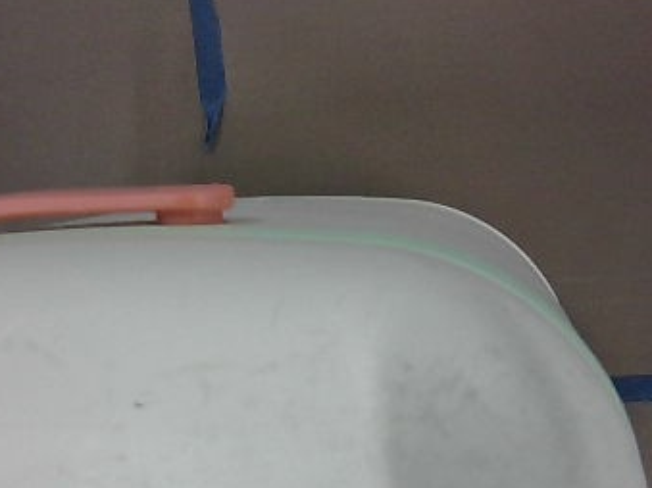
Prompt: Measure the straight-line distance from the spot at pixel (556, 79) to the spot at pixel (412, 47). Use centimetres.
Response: ~5 cm

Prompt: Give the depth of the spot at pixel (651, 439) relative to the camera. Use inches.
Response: Approximately 13 in.

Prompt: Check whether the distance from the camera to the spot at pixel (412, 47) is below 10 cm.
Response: Nope

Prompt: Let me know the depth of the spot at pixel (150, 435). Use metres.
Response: 0.15 m from the camera.

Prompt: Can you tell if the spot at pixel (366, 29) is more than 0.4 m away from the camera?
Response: Nope

